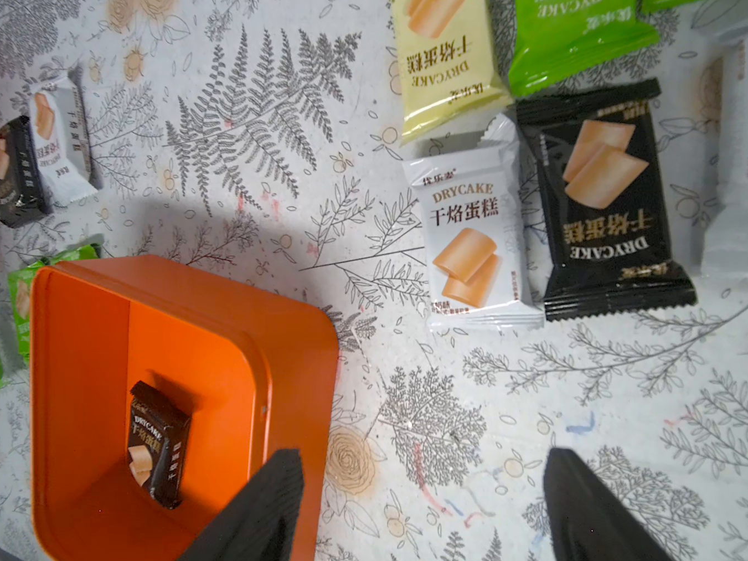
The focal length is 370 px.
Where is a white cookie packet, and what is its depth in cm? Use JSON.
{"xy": [467, 184], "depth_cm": 16.6}
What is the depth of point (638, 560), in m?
0.061
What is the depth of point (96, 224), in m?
0.292
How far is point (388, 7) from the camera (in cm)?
18.9
